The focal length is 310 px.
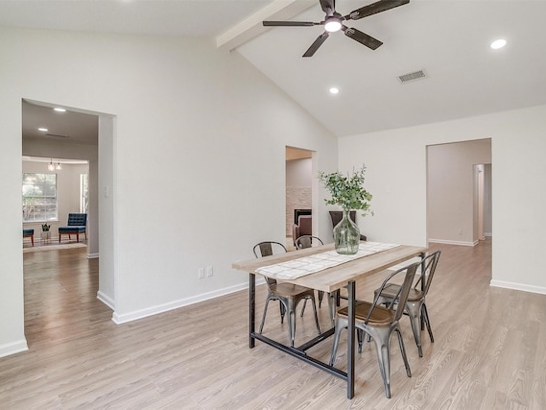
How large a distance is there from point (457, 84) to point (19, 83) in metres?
4.62

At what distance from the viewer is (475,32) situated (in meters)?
3.06

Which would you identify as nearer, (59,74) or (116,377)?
(116,377)

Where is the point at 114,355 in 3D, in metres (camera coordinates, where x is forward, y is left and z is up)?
(2.43, 1.27, -1.21)

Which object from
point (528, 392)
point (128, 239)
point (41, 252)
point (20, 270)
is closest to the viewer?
point (528, 392)

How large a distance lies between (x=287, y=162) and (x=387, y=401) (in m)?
8.71

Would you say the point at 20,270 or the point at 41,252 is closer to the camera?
the point at 20,270

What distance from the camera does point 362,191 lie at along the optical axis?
2657 mm

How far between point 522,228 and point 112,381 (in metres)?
4.98

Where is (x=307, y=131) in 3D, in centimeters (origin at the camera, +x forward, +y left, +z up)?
(523, -58, 126)

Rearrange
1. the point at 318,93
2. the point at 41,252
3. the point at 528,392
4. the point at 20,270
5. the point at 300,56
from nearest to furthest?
the point at 528,392 < the point at 20,270 < the point at 300,56 < the point at 318,93 < the point at 41,252

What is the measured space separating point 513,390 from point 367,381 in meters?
0.91

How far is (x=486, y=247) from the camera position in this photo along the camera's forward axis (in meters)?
7.55

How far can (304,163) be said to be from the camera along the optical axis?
9.84 meters

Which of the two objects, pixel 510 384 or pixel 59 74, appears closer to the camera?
pixel 510 384

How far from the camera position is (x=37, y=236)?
9.17m

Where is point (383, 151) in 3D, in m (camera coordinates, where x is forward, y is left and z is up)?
(5.45, -1.94, 0.95)

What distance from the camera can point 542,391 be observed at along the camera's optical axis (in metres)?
2.01

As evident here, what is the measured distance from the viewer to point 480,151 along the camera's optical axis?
764 cm

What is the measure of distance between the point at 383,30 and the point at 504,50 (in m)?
1.25

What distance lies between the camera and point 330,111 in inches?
201

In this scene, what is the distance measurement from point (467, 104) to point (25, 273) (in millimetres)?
7335

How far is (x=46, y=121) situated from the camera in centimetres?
463
